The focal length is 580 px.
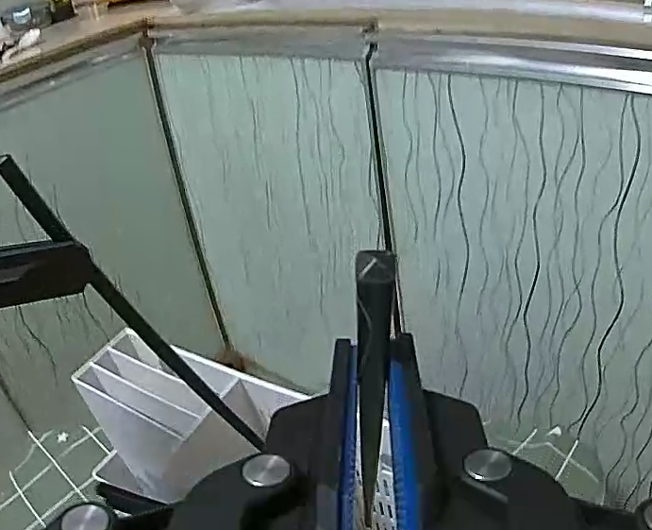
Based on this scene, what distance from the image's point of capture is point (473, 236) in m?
0.632

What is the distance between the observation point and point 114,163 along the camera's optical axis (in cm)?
90.2

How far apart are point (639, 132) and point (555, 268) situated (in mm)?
181

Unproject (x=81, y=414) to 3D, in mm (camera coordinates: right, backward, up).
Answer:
(-448, -974, -277)

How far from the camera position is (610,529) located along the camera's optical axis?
0.223 ft

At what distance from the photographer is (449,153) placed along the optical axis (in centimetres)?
59.6

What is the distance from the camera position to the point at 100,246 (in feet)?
3.045

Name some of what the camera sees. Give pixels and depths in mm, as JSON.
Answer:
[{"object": "white slotted utensil holder", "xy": [165, 418], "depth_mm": 316}]

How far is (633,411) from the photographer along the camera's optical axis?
1.928ft

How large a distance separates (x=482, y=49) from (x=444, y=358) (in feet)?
1.379

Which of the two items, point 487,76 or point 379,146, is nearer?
point 487,76

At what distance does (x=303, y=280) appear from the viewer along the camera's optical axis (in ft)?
2.944

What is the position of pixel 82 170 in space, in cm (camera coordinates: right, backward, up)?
(-39.0, -86.1, 14.4)

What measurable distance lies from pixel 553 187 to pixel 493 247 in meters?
0.109

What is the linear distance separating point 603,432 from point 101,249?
0.807 metres

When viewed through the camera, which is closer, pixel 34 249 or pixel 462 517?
pixel 462 517

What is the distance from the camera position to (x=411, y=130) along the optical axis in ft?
2.020
